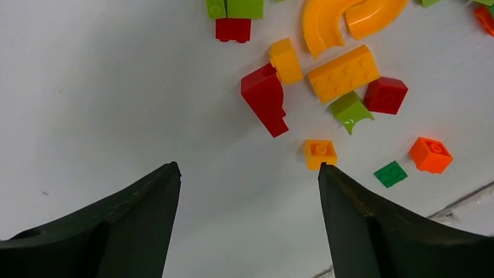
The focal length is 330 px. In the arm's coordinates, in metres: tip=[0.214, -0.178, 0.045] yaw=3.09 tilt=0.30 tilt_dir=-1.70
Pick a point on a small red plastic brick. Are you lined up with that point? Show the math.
Small red plastic brick: pixel (384, 94)
Going straight down, the gripper lands at: (248, 120)
Error right in the picture ≈ 0.070 m
Error up in the picture ≈ 0.020 m
Picture right, in the arm's axes = (cos(yaw), sin(yaw)) = (cos(3.09), sin(3.09)) = (-0.999, 0.052)
Picture up, in the arm's axes = (-sin(yaw), cos(yaw)) = (-0.052, -0.999)
Move = error right · picture right + error up · picture up = 0.070 · (-0.999, 0.052) + 0.020 · (-0.052, -0.999) = (-0.071, -0.016) m
Goal = tip + move = (0.214, -0.178) + (-0.071, -0.016) = (0.143, -0.194) m
Distance to move = √((-0.071)² + (-0.016)²) = 0.073 m
Lined up (within 0.02 m)? 0.073 ≥ 0.02, so no
